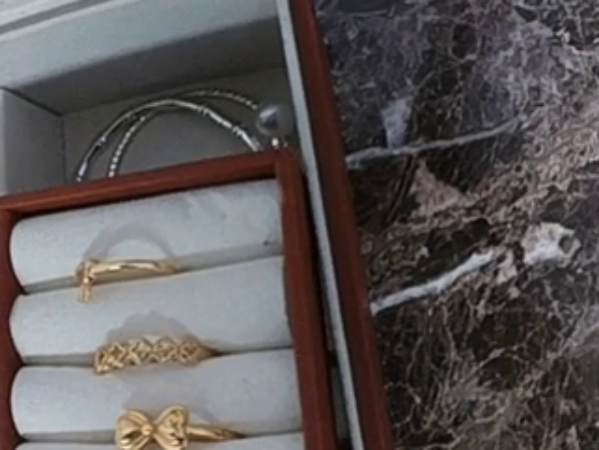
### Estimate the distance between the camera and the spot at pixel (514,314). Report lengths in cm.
The spot at pixel (514,314) is at a depth of 17.3 cm.

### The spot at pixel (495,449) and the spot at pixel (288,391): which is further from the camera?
Between the spot at pixel (495,449) and the spot at pixel (288,391), the more distant from the lens is the spot at pixel (495,449).

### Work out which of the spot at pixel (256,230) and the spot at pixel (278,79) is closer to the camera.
The spot at pixel (256,230) and the spot at pixel (278,79) differ in depth, and the closer of them is the spot at pixel (256,230).

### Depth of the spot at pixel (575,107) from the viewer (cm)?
The spot at pixel (575,107) is at a depth of 17.6 cm.

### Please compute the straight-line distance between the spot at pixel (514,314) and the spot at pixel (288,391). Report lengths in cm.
Measured in 3D, the distance from the spot at pixel (514,314) to the spot at pixel (288,391) is 9.5 cm.

